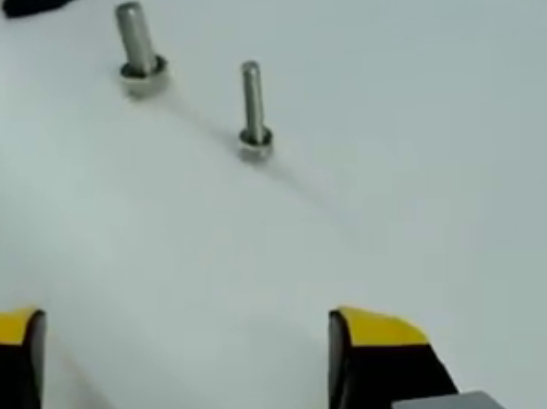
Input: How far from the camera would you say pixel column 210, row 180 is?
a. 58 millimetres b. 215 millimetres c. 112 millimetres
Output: b
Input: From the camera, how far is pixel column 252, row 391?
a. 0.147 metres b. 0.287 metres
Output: a
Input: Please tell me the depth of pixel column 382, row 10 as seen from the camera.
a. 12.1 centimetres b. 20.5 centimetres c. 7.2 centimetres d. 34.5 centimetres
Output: d
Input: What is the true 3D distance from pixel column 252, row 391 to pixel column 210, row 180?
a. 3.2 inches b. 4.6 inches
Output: b
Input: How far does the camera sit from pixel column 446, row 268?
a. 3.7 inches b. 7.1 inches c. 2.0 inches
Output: b
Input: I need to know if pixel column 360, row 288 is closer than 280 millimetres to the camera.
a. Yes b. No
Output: a
